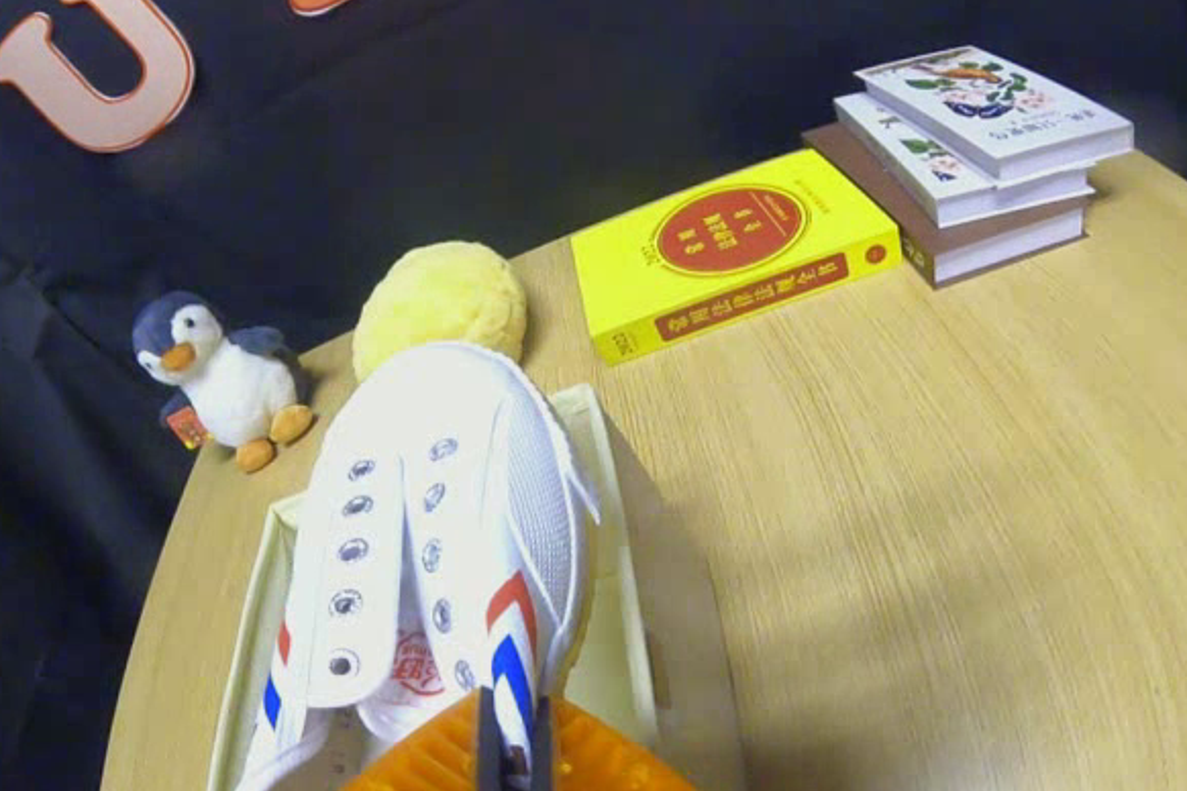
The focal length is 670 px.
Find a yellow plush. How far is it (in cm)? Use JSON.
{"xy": [441, 302], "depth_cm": 54.8}
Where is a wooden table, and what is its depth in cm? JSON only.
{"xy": [1022, 563], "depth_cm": 27.8}
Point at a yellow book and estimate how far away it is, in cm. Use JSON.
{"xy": [731, 257], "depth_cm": 52.0}
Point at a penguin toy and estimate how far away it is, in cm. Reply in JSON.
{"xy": [227, 380], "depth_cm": 66.2}
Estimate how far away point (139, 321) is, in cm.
63.0
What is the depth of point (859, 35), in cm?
57.3
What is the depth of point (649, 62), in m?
0.643
